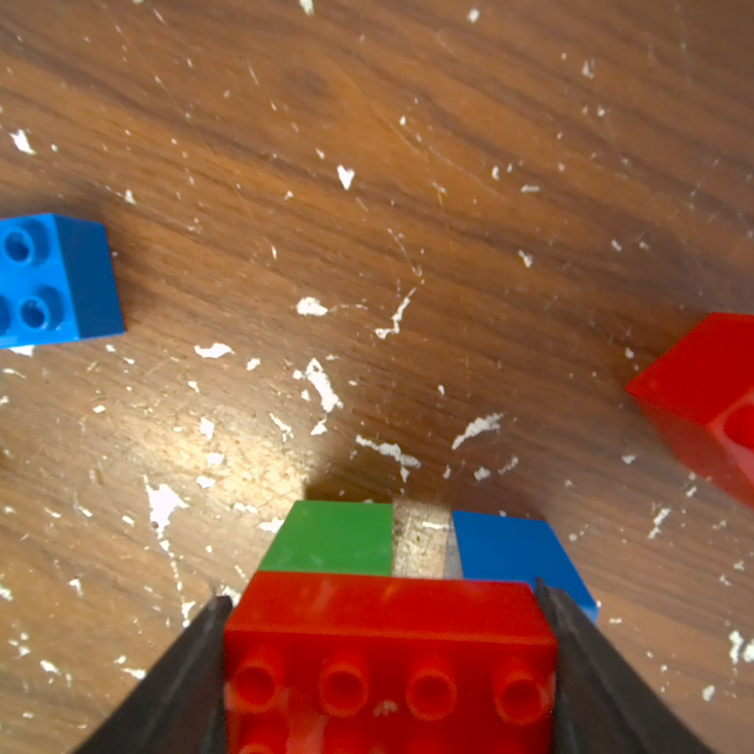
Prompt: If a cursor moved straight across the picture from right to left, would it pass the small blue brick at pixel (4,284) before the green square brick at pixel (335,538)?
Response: no

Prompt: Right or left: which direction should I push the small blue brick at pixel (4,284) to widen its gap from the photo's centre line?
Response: left

